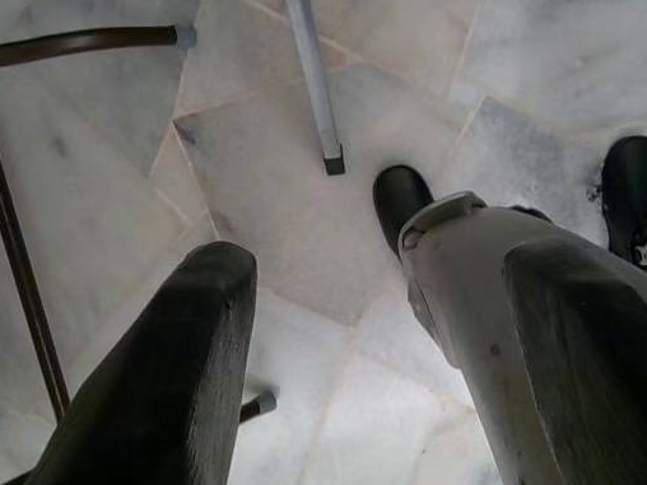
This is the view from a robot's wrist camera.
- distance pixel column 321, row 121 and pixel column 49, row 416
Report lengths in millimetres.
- 562 mm
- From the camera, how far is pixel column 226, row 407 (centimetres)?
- 7.8 cm
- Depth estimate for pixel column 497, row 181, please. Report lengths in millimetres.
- 625 mm
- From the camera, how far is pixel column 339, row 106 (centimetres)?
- 62.2 cm
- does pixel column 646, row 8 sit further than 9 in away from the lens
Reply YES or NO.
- YES
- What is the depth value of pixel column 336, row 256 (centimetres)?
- 65.6 cm
